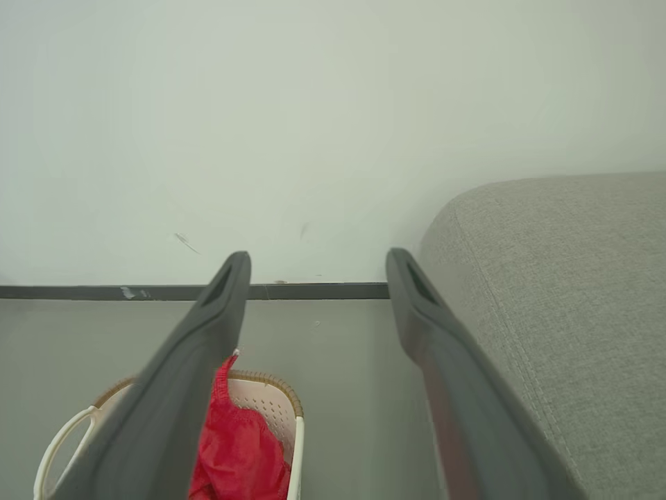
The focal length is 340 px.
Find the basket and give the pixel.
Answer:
(272, 388)

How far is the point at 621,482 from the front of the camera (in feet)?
0.550

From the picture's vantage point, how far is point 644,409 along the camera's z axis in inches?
7.40

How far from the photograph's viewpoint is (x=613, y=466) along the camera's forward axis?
0.175m

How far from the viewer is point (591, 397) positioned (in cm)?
20.6

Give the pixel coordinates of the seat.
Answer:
[605, 292]

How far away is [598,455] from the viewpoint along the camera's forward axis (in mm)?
182

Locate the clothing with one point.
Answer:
(238, 444)

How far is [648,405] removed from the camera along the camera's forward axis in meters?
0.188

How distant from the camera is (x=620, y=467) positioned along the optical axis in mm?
173
